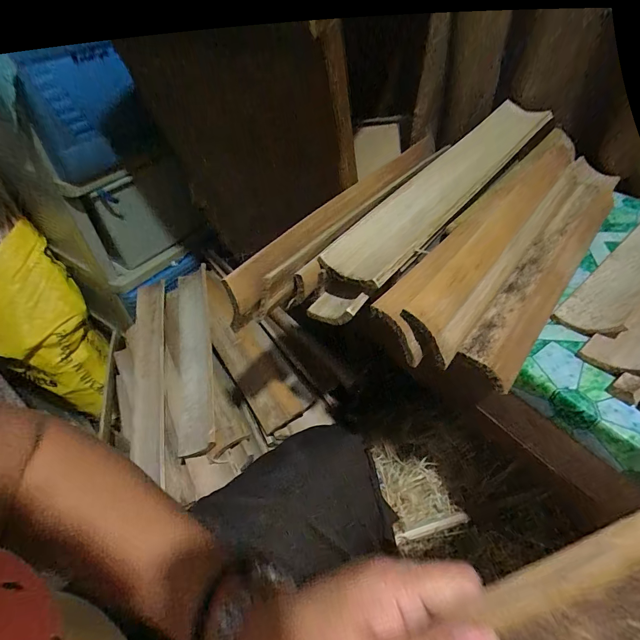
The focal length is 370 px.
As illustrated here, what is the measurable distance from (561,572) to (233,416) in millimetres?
511

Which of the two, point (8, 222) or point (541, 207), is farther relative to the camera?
point (8, 222)

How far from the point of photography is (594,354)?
0.352 m

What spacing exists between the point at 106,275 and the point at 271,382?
42.9 centimetres

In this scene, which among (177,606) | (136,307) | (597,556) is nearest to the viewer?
(597,556)

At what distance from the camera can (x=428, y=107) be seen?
0.553 m

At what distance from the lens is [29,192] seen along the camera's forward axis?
0.733 m

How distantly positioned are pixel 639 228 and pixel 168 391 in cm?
75.1

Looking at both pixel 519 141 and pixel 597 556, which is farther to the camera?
pixel 519 141

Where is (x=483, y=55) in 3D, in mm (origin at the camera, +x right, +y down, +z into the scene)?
(245, -397, 557)

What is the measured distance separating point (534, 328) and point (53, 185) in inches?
30.59

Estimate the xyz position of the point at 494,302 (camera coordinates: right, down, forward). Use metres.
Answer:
(0.178, -0.017, 0.379)

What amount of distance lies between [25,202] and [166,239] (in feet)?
0.964

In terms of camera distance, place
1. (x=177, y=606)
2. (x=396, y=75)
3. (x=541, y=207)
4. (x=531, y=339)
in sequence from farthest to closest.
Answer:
(x=396, y=75)
(x=541, y=207)
(x=531, y=339)
(x=177, y=606)

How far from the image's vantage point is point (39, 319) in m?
0.763

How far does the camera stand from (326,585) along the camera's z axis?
194mm

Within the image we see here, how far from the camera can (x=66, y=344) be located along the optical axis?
80.5cm

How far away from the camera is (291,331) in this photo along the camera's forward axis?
688mm

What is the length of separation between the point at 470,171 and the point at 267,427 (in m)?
0.465

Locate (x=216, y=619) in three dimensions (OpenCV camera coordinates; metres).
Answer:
(-0.054, 0.156, 0.193)

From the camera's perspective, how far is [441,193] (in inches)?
17.42

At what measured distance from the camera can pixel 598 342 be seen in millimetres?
365

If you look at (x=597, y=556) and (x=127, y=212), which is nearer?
(x=597, y=556)
